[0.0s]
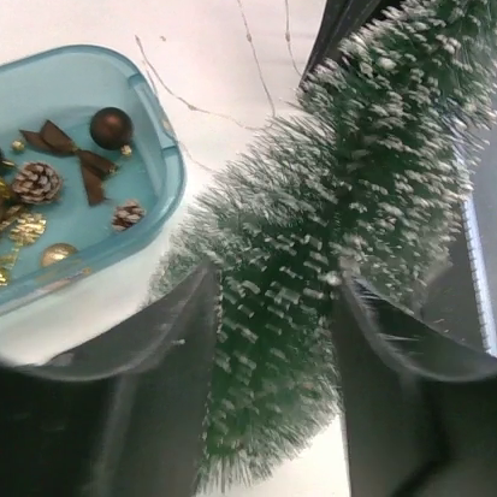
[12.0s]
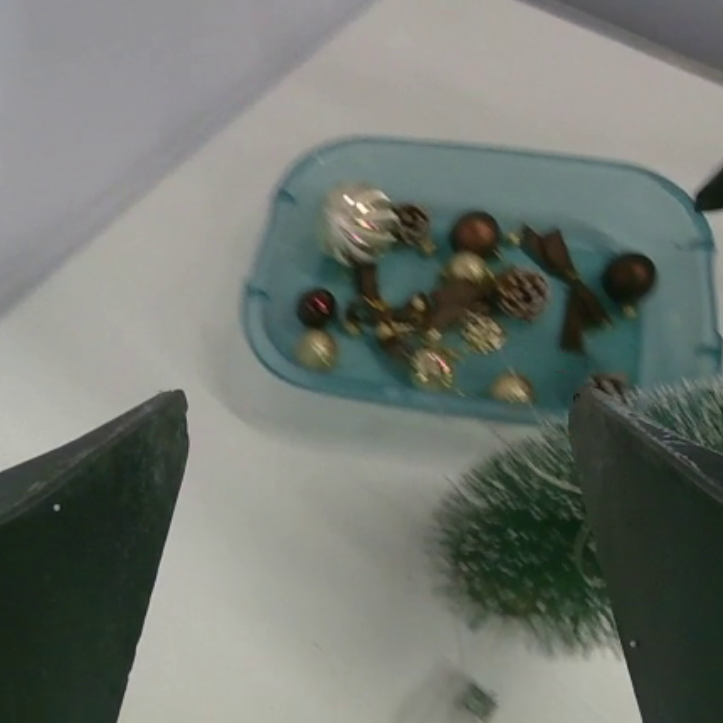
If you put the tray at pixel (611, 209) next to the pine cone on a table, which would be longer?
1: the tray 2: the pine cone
1: the tray

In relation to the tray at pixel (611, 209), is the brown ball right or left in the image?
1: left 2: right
1: left

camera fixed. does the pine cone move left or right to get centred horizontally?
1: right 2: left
2: left

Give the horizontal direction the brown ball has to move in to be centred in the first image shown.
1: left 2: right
2: right

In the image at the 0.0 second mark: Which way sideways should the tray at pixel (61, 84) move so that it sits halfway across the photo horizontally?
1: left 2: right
2: right

